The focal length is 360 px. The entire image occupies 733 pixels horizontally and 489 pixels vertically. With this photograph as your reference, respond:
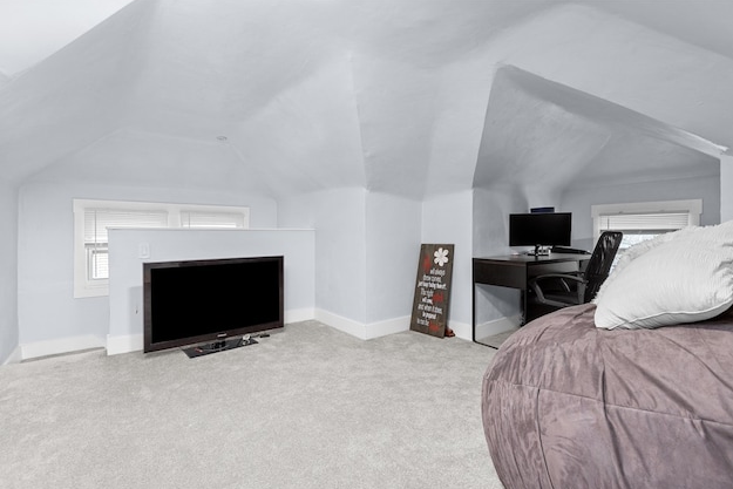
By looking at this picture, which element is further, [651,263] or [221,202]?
[221,202]

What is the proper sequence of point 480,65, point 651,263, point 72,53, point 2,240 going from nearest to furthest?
point 651,263
point 72,53
point 480,65
point 2,240

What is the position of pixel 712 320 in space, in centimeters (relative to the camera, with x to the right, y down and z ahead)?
(94, 21, 96)

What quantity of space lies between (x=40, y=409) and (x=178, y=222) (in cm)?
279

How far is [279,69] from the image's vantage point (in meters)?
2.79

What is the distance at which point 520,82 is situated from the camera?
113 inches

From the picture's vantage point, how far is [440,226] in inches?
158

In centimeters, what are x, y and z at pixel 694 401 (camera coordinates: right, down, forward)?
(71, 34, 76)

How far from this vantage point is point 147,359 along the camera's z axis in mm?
3031

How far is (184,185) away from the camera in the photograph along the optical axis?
4599 millimetres

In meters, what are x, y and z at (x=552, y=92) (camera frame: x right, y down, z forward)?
(1.53, -1.25, 2.92)

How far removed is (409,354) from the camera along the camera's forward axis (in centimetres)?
319

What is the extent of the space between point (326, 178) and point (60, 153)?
2.58m

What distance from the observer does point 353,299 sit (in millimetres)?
3875

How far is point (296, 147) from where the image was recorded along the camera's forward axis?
3.80 meters

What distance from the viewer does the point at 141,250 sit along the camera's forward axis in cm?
336

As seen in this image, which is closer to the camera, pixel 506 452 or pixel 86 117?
pixel 506 452

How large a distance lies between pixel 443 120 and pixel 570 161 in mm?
2131

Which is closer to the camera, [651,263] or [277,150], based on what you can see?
[651,263]

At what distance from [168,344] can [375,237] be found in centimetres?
217

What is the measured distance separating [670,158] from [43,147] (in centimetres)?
632

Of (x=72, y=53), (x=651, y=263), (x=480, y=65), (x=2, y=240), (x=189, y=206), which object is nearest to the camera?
(x=651, y=263)

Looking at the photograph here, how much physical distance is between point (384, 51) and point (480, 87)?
0.84 meters
